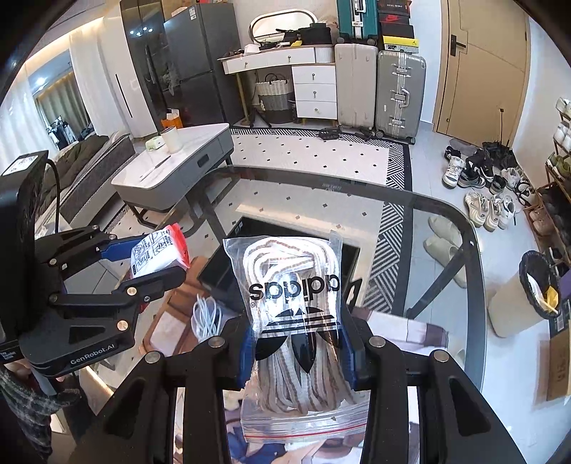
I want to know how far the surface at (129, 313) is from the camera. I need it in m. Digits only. 0.100
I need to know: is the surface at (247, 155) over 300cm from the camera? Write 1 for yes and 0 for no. 0
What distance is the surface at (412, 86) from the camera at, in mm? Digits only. 1033
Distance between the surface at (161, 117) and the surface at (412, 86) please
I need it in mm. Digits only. 2769
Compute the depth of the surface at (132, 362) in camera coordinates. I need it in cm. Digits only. 25.2
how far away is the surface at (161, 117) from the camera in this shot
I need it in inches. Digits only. 80.3
